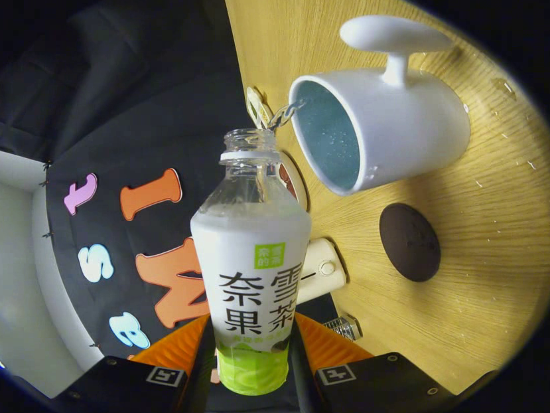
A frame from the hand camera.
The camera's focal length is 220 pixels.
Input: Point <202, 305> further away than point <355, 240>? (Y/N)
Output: Y
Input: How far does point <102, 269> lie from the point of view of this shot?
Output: Its depth is about 0.630 meters.
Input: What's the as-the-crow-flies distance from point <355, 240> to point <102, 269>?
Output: Just about 0.894 meters.
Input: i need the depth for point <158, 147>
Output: 0.728 meters from the camera.
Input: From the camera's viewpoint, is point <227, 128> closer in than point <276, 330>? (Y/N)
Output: N
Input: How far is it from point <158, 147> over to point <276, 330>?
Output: My estimate is 0.848 meters.
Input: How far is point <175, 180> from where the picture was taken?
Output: About 0.697 meters.
